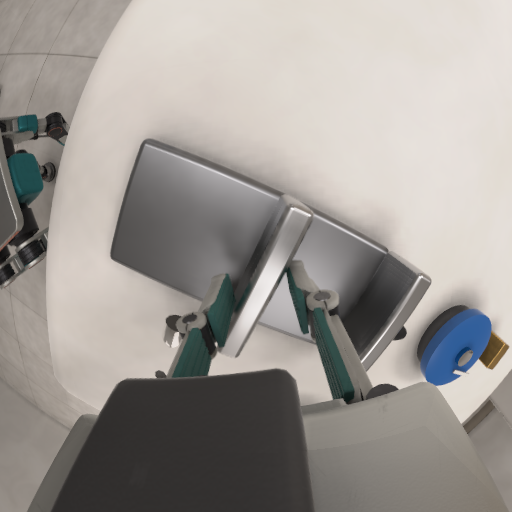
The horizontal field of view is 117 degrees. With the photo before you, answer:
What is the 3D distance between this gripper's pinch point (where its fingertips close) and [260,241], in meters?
0.05

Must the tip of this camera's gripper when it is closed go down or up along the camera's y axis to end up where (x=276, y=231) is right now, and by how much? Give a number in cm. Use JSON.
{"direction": "up", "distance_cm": 4.1}

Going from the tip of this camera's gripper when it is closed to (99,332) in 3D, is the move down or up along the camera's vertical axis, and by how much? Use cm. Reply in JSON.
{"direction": "down", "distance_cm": 7.9}

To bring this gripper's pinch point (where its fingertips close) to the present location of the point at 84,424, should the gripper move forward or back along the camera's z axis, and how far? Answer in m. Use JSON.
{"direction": "back", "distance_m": 0.125}

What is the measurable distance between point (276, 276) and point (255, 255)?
0.04 metres

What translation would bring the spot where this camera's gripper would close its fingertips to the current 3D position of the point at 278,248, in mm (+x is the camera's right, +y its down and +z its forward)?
(12, -30, -13)

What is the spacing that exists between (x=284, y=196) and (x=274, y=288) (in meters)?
0.07

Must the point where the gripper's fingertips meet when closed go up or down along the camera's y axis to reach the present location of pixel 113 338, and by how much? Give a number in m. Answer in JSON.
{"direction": "down", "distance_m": 0.086}

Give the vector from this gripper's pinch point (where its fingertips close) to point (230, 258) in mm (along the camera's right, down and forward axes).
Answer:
(-25, -23, 53)

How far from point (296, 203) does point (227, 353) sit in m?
0.12

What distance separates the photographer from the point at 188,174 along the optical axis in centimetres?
20.0

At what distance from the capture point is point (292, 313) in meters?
0.24

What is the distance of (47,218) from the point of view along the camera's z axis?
0.95 meters

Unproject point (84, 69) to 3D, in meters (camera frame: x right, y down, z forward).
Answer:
(-0.773, -0.841, 0.717)

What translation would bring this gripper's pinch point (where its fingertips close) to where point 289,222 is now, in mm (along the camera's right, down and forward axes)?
(18, -46, -19)

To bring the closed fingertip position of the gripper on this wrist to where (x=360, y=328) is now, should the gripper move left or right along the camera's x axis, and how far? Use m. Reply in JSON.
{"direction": "right", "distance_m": 0.093}

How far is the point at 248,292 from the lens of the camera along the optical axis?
6.64 inches

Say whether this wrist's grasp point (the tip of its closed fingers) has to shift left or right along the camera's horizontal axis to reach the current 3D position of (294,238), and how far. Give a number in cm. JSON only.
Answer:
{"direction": "right", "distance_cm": 2.2}

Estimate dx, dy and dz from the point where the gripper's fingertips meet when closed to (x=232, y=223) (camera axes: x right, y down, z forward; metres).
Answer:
(-0.023, -0.053, 0.043)

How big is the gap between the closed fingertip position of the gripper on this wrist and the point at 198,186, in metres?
0.10
